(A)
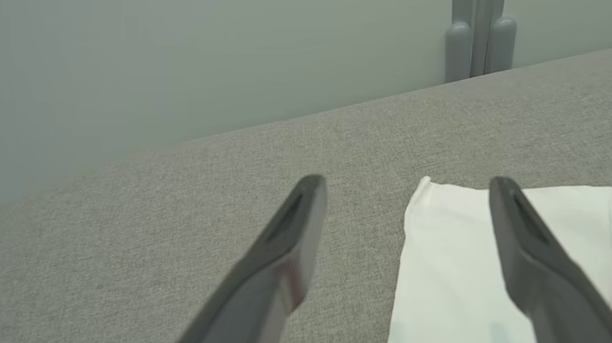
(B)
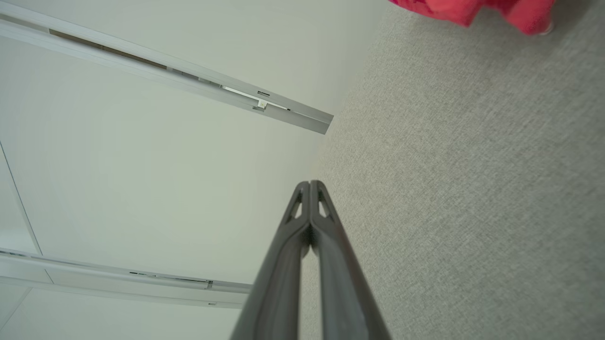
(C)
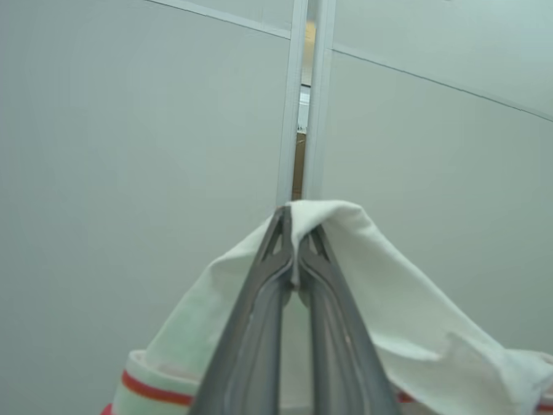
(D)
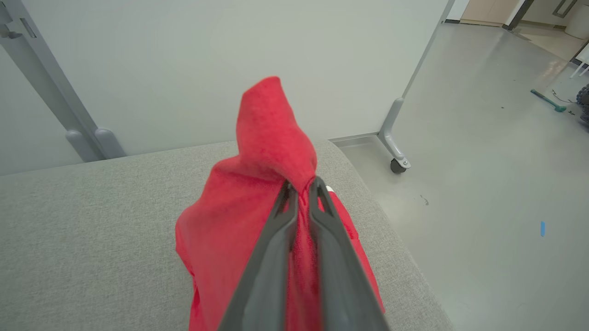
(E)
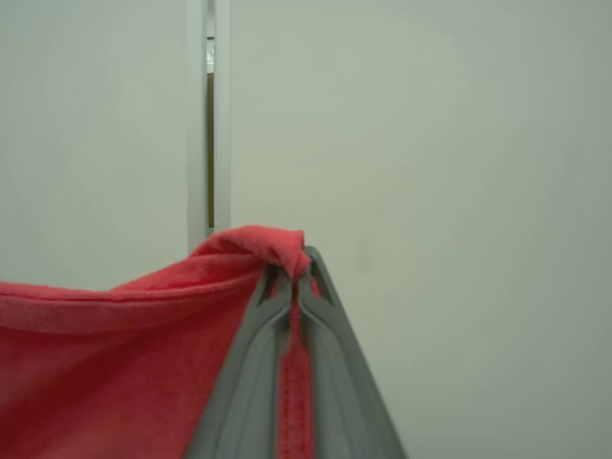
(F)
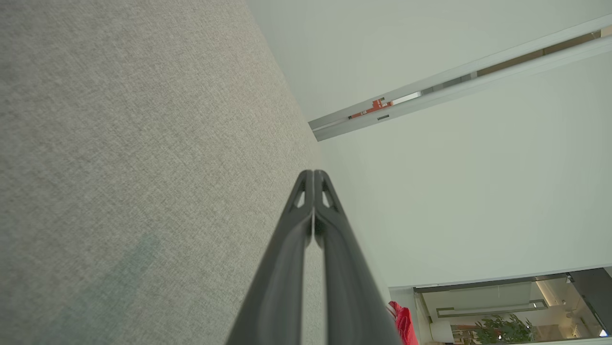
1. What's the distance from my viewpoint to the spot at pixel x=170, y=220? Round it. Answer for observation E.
Roughly 61 centimetres from the viewpoint.
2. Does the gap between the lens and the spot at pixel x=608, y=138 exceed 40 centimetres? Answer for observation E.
Yes.
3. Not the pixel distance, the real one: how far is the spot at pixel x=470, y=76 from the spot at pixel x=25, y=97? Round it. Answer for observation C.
Roughly 92 centimetres.
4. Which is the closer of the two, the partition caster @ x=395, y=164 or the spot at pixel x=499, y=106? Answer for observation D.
The nearer one is the partition caster @ x=395, y=164.
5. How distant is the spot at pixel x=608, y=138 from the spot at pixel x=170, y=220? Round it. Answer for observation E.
Around 79 centimetres, point to point.
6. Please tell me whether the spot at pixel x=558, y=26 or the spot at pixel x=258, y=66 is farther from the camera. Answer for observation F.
The spot at pixel x=558, y=26, by depth.
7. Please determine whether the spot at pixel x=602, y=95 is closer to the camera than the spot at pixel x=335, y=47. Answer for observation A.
Yes.
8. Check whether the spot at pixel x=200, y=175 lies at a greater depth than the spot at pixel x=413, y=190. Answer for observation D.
No.
